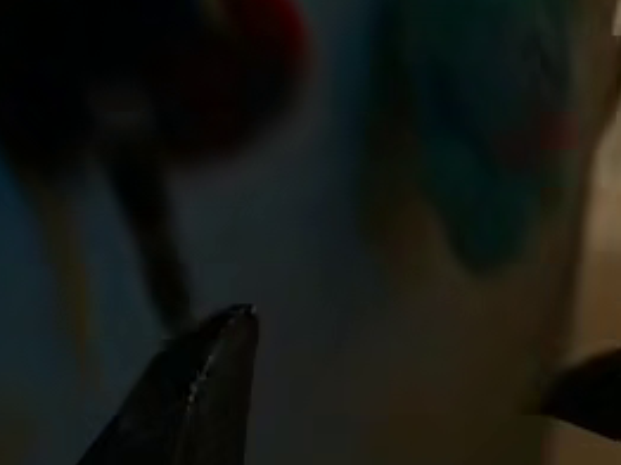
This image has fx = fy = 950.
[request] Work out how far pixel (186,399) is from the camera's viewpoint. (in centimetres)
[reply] approx. 8.9 cm
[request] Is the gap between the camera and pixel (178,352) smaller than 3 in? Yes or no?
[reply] no
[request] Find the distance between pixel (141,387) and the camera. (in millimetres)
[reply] approx. 90 mm
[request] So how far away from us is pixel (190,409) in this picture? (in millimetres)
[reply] approx. 88 mm
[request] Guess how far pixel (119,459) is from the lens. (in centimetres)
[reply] approx. 8.1 cm
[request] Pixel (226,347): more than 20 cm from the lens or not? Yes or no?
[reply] no
